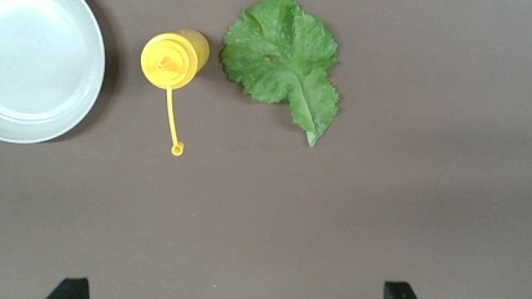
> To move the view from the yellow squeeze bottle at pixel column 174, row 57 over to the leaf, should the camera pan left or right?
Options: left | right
right
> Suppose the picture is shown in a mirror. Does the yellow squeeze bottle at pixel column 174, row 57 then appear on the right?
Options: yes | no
yes
